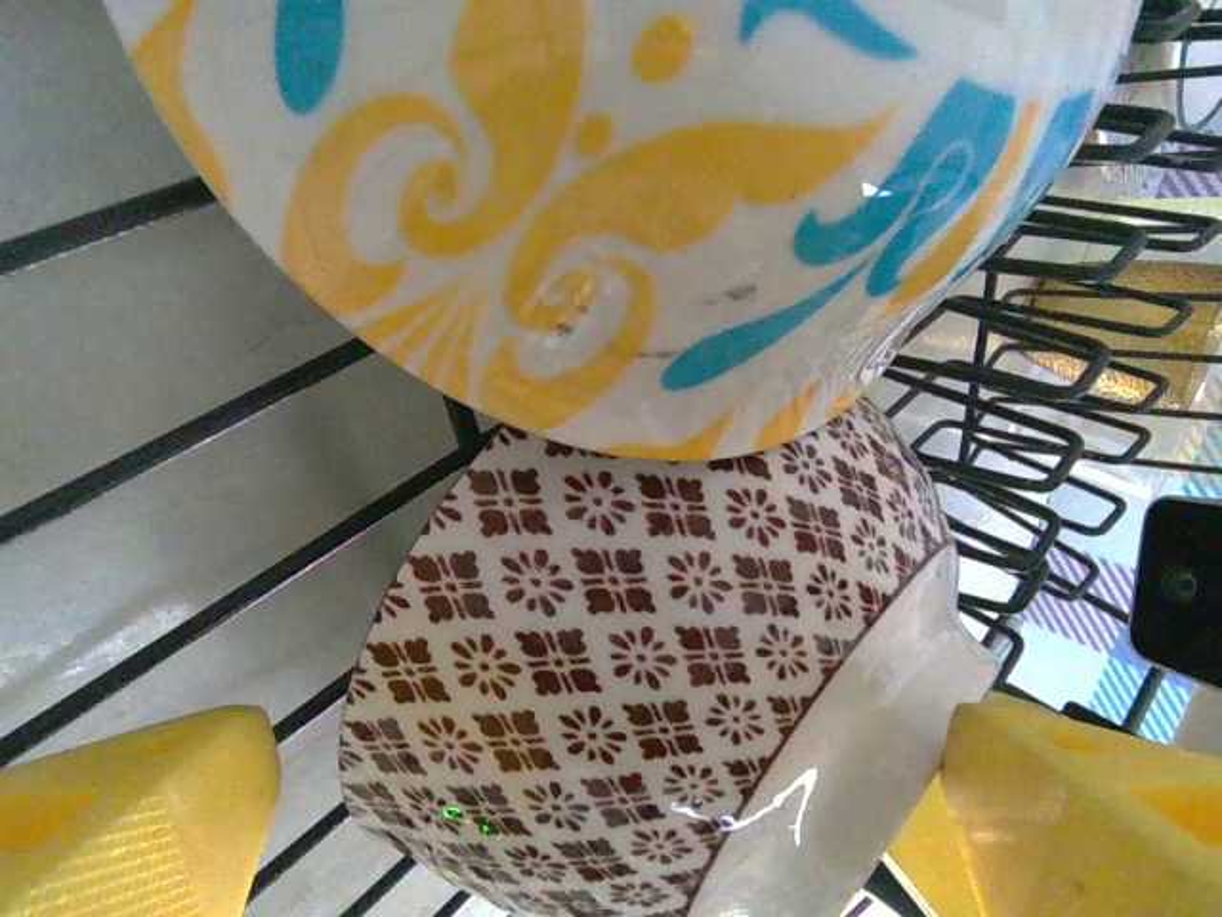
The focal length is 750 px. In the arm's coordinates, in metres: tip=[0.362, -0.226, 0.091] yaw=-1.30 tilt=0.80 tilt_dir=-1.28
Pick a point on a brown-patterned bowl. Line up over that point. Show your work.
Brown-patterned bowl: pixel (655, 688)
Spot straight below the gripper: (606, 744)
Gap right in the image ≈ -0.002 m
Gap up in the image ≈ 0.016 m
Image right, in the arm's axes = (cos(yaw), sin(yaw)) = (cos(-1.30), sin(-1.30)) = (0.267, -0.964)
Image up, in the arm's axes = (-sin(yaw), cos(yaw)) = (0.964, 0.267)
Move = gap right * image right + gap up * image up = -0.002 * (0.267, -0.964) + 0.016 * (0.964, 0.267) = (0.015, 0.006) m
Goal = tip + move = (0.362, -0.226) + (0.015, 0.006) = (0.377, -0.220) m
Length of the move = sqrt(0.015^2 + 0.006^2) = 0.016 m
Already lined up (within 0.02 m)? 0.016 < 0.02, so yes
